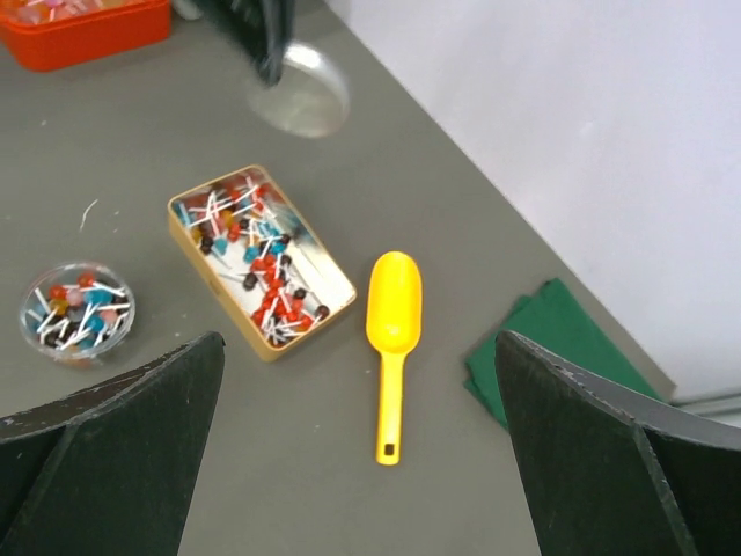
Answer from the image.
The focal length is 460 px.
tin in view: yes
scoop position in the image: x=391, y=324
